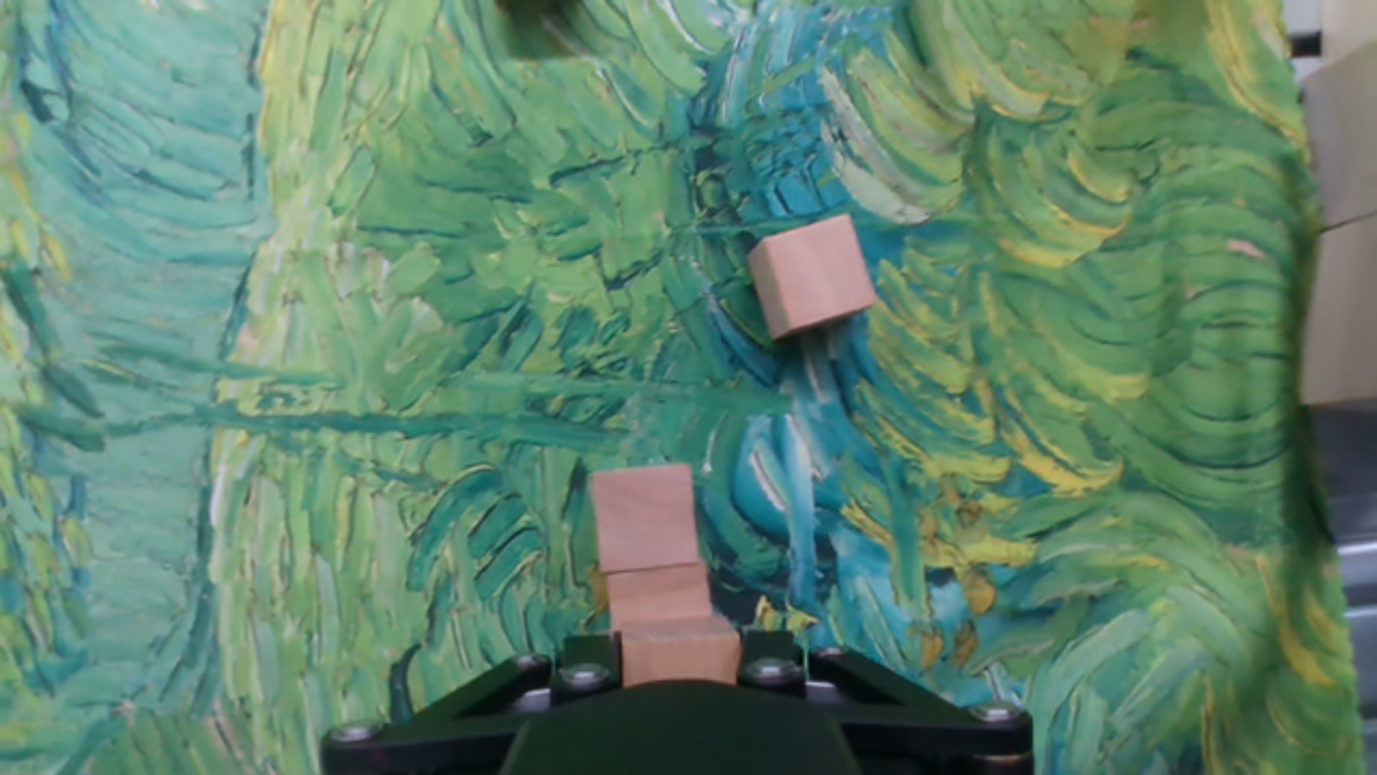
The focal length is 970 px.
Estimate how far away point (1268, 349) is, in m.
0.339
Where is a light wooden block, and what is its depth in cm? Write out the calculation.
Pixel: (642, 496)
Opposite edges: (639, 467), (650, 568)
Size in the image = sqrt((650 - 639)^2 + (568 - 467)^2) = 102 px
Physical size: about 3.0 cm
Distance = focal length * physical size / size in the image = 970 * 3.0 / 102 = 28.5 cm
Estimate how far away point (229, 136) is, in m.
0.318
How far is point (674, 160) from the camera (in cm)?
33.2
